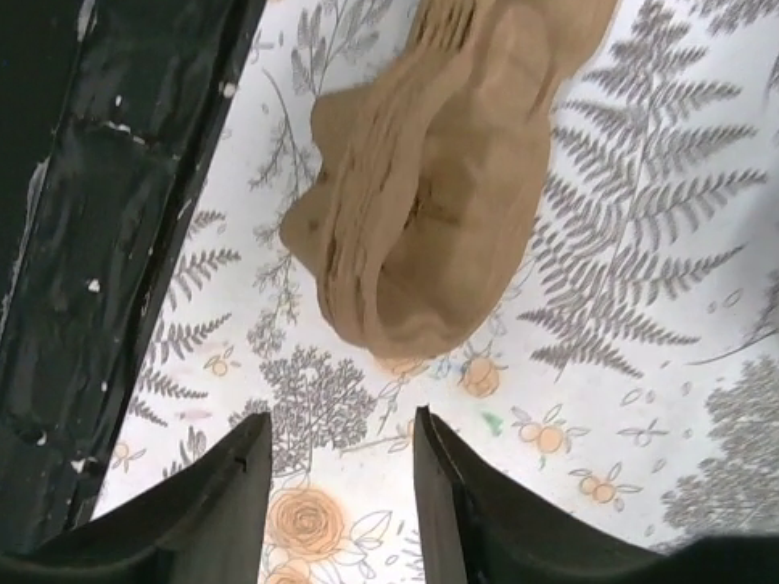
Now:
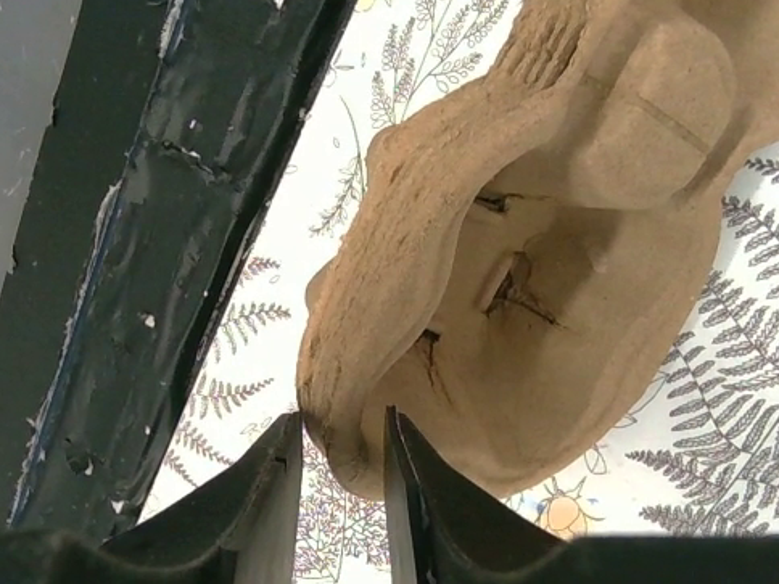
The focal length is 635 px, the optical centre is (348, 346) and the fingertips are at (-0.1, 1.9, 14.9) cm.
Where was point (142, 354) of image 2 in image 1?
[89, 318]
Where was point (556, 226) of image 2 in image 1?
[442, 151]
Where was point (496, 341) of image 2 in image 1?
[416, 246]
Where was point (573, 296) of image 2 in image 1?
[466, 202]
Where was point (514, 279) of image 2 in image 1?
[420, 197]
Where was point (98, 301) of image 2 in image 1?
[33, 276]
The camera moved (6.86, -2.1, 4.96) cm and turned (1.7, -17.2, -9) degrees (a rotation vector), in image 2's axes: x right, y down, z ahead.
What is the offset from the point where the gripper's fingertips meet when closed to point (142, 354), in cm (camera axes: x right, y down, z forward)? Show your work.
Match in image 1: (89, 318)
Lens distortion: small
Corrected for the turn = (89, 318) rotated by (-1.7, 17.2, 9) degrees = (298, 315)
Shift in x = 298 - 142 = 156 px
Pixels from centre = 298 - 348 = -50 px
Depth = (focal length * move right - pixels from centre * move ahead) / shift = (635 * 6.86 - (-50) * 4.96) / 156 = (4356.1 - (-248)) / 156 = 4604.1 / 156 = 29.5 cm
Right of the camera = (x - centre x) * depth / focal length = (142 - 348) * 29.5 / 635 = -9.6 cm
Down from the camera = (y - centre y) * depth / focal length = (354 - 346) * 29.5 / 635 = 0.4 cm
Offset = (right, down, depth) - fingertips = (-9.6, 0.4, 29.5) - (-0.1, 1.9, 14.9) = (-9.5, -1.5, 14.6) cm
Between the fingers? no
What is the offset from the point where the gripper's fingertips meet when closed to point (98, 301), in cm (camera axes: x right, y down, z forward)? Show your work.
Match in image 1: (33, 276)
Lens distortion: small
Corrected for the turn = (33, 276) rotated by (-1.7, 17.2, 9) degrees = (257, 271)
Shift in x = 257 - 98 = 159 px
Pixels from centre = 257 - 348 = -91 px
Depth = (focal length * move right - pixels from centre * move ahead) / shift = (635 * 6.86 - (-91) * 4.96) / 159 = (4356.1 - (-451.36)) / 159 = 4807.46 / 159 = 30.2 cm
Right of the camera = (x - centre x) * depth / focal length = (98 - 348) * 30.2 / 635 = -11.9 cm
Down from the camera = (y - centre y) * depth / focal length = (301 - 346) * 30.2 / 635 = -2.1 cm
Offset = (right, down, depth) - fingertips = (-11.9, -2.1, 30.2) - (-0.1, 1.9, 14.9) = (-11.8, -4.0, 15.3) cm
Between the fingers? no
